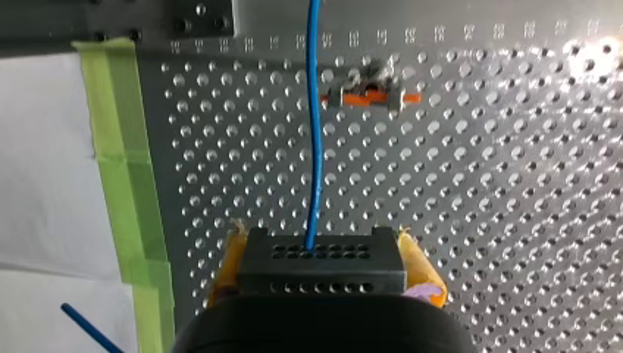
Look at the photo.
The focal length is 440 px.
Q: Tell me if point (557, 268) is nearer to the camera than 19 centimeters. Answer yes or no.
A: No
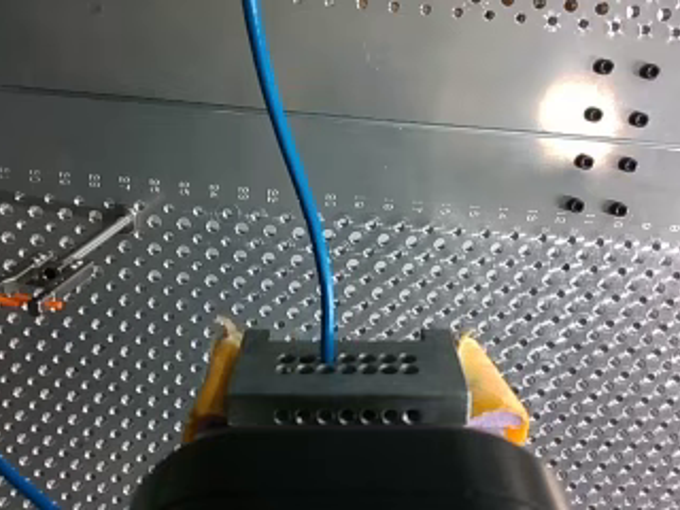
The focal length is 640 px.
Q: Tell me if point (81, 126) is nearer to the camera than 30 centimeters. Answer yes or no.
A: No
